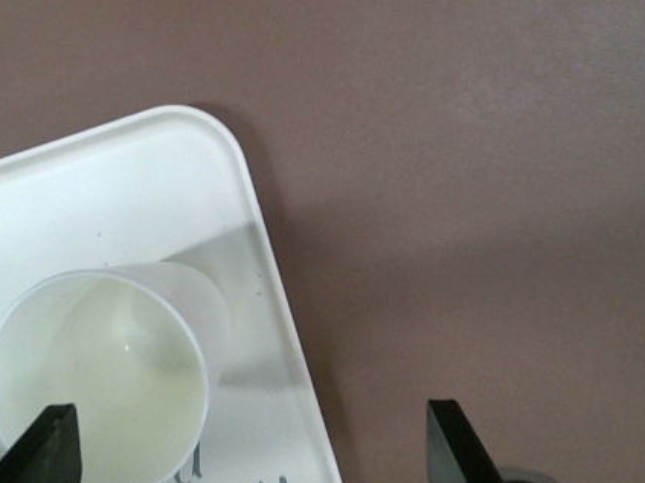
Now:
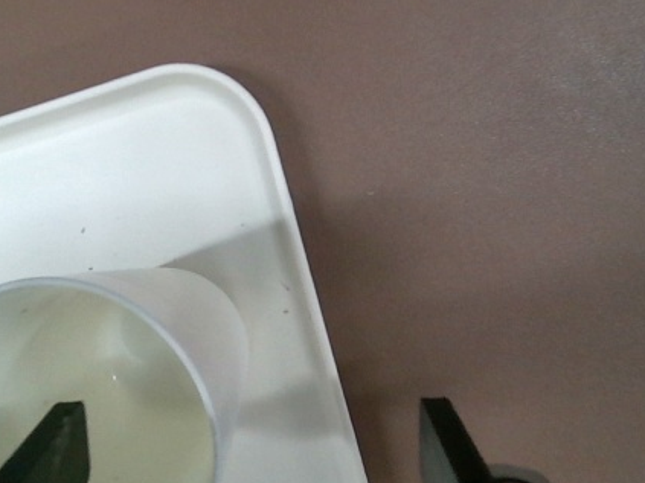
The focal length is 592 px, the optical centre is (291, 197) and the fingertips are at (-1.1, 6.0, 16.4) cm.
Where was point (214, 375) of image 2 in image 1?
[205, 343]
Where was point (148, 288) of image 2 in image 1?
[153, 277]
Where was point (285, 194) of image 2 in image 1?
[255, 203]
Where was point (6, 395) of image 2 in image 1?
[49, 363]
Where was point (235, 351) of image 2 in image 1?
[219, 323]
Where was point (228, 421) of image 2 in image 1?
[214, 379]
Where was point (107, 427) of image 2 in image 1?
[123, 385]
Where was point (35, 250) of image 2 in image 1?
[63, 251]
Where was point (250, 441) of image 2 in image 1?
[232, 393]
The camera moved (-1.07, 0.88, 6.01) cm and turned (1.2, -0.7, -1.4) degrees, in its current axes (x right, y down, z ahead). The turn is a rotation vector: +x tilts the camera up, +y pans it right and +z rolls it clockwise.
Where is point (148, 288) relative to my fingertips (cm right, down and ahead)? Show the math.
Same point in image 1: (153, 277)
Lens distortion: small
Without the rotation = (153, 277) rotated by (-1.2, 0.7, 1.4) degrees = (158, 286)
Shift in x = 158 - 148 = 10 px
Pixels from centre = 158 - 291 = -133 px
Depth = (focal length * move right - pixels from centre * move ahead) / shift = (592 * (-1.07) - (-133) * 6.01) / 10 = (-633.44 - (-799.33)) / 10 = 165.89 / 10 = 16.6 cm
Right of the camera = (x - centre x) * depth / focal length = (148 - 291) * 16.6 / 592 = -4.0 cm
Down from the camera = (y - centre y) * depth / focal length = (288 - 197) * 16.6 / 592 = 2.6 cm
From the fingertips = (right, down, depth) - fingertips = (-4.0, 2.6, 16.6) - (-1.1, 6.0, 16.4) = (-2.9, -3.4, 0.2) cm
Between the fingers? no
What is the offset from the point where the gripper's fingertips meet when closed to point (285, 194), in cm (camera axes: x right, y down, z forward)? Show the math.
Same point in image 1: (255, 203)
Lens distortion: small
Without the rotation = (255, 203) rotated by (-1.2, 0.7, 1.4) degrees = (262, 215)
Shift in x = 262 - 285 = -23 px
Pixels from centre = 262 - 291 = -29 px
Depth = (focal length * move right - pixels from centre * move ahead) / shift = (592 * (-1.07) - (-29) * 6.01) / (-23) = (-633.44 - (-174.29)) / (-23) = -459.15 / (-23) = 20.0 cm
Right of the camera = (x - centre x) * depth / focal length = (285 - 291) * 20.0 / 592 = -0.2 cm
Down from the camera = (y - centre y) * depth / focal length = (194 - 197) * 20.0 / 592 = -0.1 cm
From the fingertips = (right, down, depth) - fingertips = (-0.2, -0.1, 20.0) - (-1.1, 6.0, 16.4) = (0.9, -6.1, 3.6) cm
Between the fingers? no
